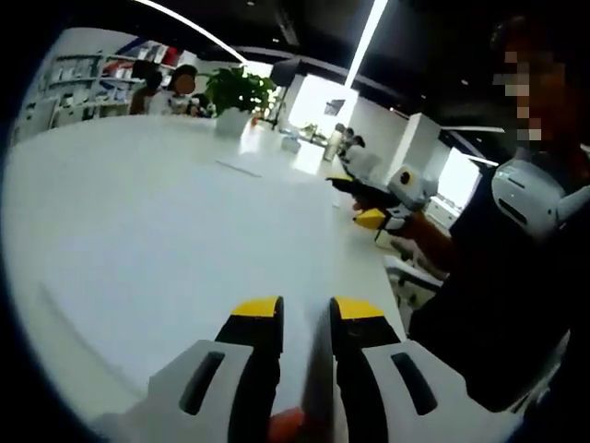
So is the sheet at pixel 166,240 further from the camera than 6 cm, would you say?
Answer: yes
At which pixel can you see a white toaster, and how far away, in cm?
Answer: I can't spot any white toaster.
